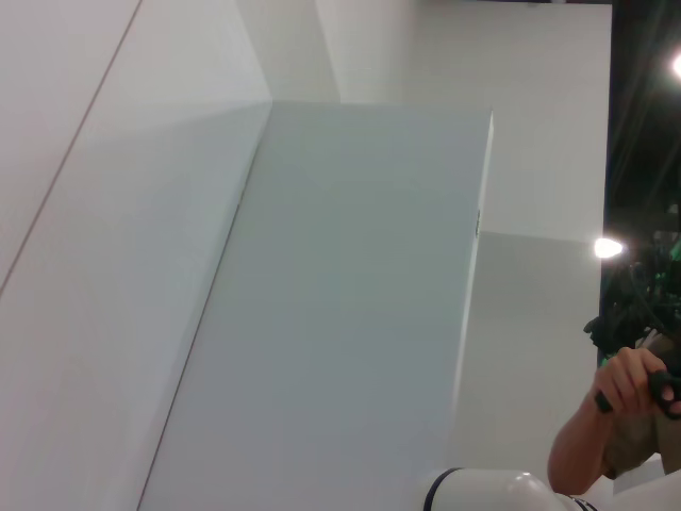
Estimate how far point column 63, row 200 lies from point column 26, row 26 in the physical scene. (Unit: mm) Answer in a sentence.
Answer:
It's about 166 mm.
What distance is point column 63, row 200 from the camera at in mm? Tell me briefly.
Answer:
657 mm from the camera.
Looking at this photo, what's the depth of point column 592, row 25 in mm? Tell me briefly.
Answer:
Looks like 2379 mm.
